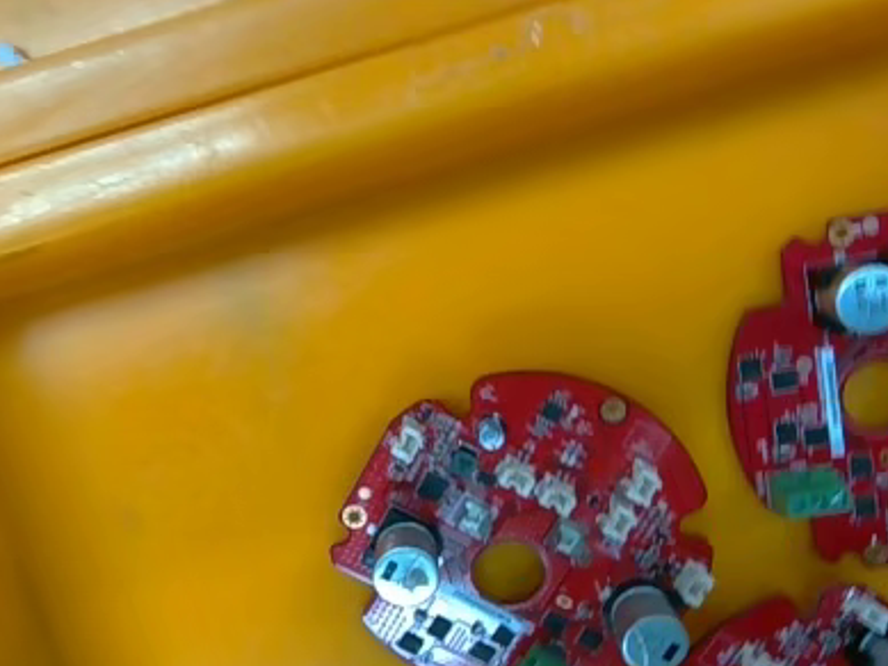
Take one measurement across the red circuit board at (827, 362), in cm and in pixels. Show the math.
Physical size ≈ 8.4 cm
Edge pixels: (827, 233), (827, 557)
Size in the image = 557 - 233 = 324 px
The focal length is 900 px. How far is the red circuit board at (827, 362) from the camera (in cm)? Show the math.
Distance from the camera = focal length × physical size / size in the image = 900 × 8.4 / 324 = 23.3 cm
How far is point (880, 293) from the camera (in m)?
0.206
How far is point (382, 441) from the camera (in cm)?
22.1
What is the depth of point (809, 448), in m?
0.230
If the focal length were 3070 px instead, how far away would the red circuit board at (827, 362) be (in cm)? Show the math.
Distance from the camera = focal length × physical size / size in the image = 3070 × 8.4 / 324 = 79.6 cm
